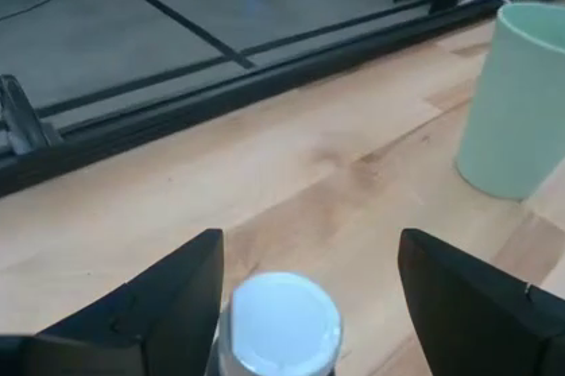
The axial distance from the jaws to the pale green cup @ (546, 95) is 5.4 in.
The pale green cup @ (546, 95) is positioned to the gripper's right.
